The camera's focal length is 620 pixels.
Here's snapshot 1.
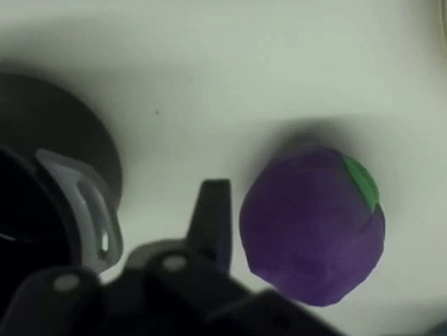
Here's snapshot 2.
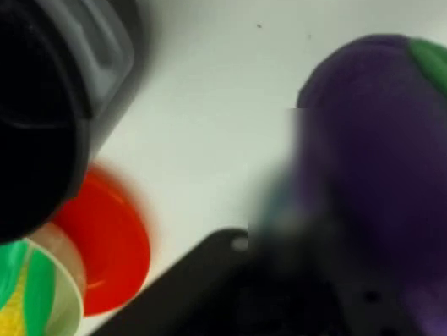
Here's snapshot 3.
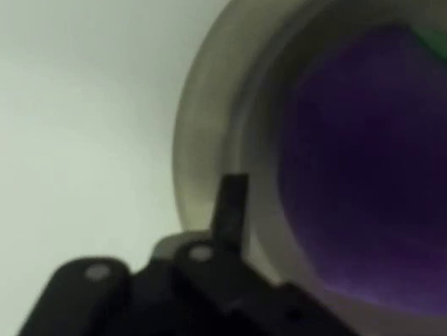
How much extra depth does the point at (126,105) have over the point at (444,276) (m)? 0.065 m
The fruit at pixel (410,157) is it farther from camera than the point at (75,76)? No
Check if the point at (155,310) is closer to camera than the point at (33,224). Yes
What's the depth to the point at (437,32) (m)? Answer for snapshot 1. 0.303 m
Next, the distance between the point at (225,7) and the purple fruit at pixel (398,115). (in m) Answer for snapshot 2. 0.138 m
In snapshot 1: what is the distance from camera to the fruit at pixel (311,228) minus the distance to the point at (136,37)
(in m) -0.042 m
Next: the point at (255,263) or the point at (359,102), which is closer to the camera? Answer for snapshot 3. The point at (359,102)
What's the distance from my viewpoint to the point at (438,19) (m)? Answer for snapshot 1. 0.300 m
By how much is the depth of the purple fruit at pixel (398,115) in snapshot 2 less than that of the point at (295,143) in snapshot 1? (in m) 0.200 m
